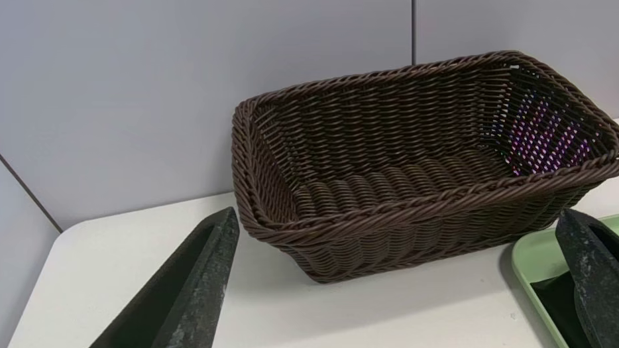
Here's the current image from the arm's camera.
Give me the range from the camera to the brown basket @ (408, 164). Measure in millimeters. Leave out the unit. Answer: 468
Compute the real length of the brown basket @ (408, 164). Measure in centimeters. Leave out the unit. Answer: 29.5
